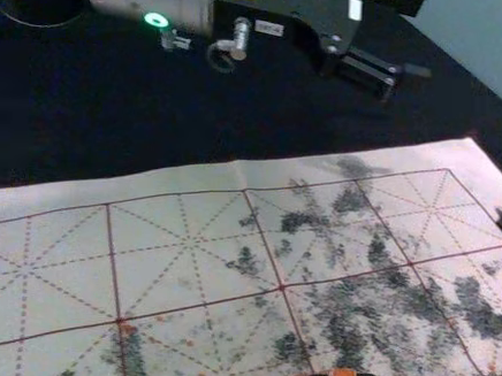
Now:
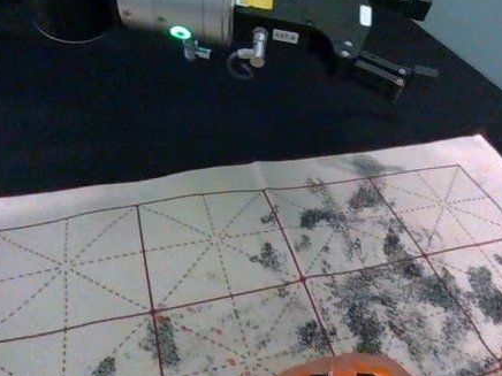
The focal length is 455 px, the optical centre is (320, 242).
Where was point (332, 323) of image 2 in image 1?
[311, 336]
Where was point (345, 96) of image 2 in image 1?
[333, 93]
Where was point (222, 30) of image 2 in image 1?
[201, 19]
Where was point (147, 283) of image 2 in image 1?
[114, 289]
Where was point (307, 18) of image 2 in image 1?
[293, 10]
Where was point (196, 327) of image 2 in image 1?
[165, 338]
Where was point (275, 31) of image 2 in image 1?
[258, 22]
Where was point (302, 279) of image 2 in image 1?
[281, 288]
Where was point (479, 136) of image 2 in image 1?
[469, 139]
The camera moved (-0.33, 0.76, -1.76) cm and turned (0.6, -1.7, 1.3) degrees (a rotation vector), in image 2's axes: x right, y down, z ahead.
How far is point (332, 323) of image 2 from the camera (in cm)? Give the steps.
Same point in image 1: (311, 336)
Lens distortion: small
Corrected for the turn = (311, 336) rotated by (-0.6, 1.7, -1.3) degrees = (327, 341)
Shift in y = 341 - 323 = 18 px
Pixels from centre = 341 - 242 = 99 px
Depth = (focal length · move down - pixels from centre · move ahead) / shift = (455 · 0.76 - 99 · (-1.76)) / 18 = (345.8 - (-174.24)) / 18 = 520.04 / 18 = 28.9 cm
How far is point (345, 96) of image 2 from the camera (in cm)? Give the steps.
Same point in image 1: (333, 93)
Lens distortion: small
Corrected for the turn = (333, 93) rotated by (-0.6, 1.7, -1.3) degrees = (343, 98)
Shift in x = 343 - 345 = -2 px, too small to triangulate
Estimated depth ≈ 51.4 cm
